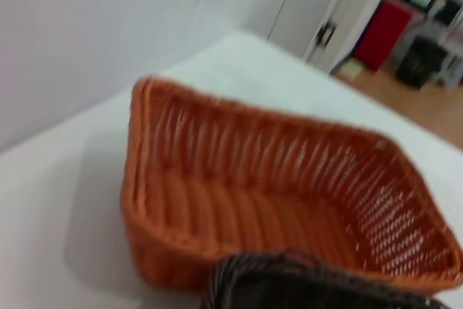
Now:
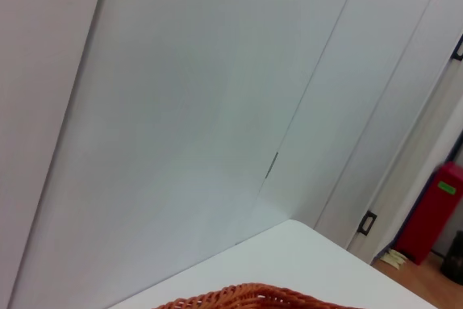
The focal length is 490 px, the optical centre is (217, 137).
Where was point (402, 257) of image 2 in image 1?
[359, 66]
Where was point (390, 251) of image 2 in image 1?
[349, 60]
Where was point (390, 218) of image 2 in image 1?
[349, 28]
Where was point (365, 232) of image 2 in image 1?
[325, 44]
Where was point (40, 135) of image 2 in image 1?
out of view
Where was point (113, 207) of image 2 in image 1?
[7, 17]
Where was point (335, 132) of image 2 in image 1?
out of view
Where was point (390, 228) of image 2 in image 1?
[349, 38]
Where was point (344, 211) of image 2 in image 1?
[301, 21]
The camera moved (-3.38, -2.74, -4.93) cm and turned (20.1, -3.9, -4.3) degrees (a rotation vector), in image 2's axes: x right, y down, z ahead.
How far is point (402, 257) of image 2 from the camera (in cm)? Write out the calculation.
Same point in image 1: (359, 66)
Lens distortion: small
Without the rotation = (359, 66) rotated by (-20.1, 3.9, 4.3) degrees = (397, 253)
Parallax in x = 397 − 402 = -5 px, too small to triangulate
Depth ≈ 278.3 cm
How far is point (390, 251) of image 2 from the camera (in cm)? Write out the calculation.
Same point in image 1: (349, 60)
Lens distortion: small
Without the rotation = (349, 60) rotated by (-20.1, 3.9, 4.3) degrees = (386, 246)
Parallax in y = 246 − 251 = -5 px, too small to triangulate
Depth ≈ 280.5 cm
